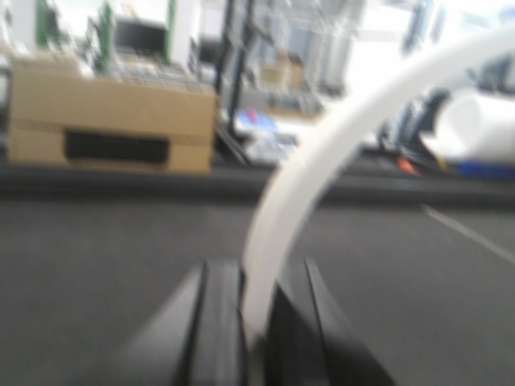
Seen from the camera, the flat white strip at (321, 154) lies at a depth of 8.7 cm.
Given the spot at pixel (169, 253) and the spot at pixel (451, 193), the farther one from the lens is the spot at pixel (451, 193).
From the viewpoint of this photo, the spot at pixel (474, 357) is 64.3 cm away.
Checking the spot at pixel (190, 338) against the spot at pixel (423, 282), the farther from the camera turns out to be the spot at pixel (423, 282).
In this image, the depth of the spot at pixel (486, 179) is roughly 152.3 cm.
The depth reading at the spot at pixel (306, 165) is 8.9 cm.
